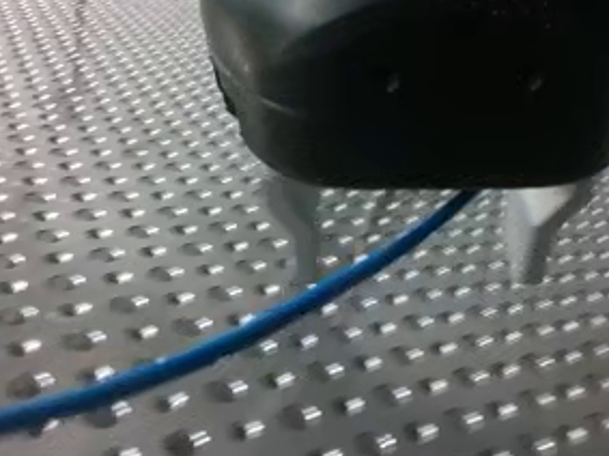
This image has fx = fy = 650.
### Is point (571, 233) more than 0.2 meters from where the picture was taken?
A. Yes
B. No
A.

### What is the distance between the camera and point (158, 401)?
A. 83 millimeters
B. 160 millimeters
B.

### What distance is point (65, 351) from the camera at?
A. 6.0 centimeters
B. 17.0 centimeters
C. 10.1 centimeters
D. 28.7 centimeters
B.

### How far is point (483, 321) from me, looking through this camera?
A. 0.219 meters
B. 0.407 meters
A.

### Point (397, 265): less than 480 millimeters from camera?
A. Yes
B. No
A.

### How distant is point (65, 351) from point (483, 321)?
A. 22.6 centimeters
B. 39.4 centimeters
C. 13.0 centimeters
C.

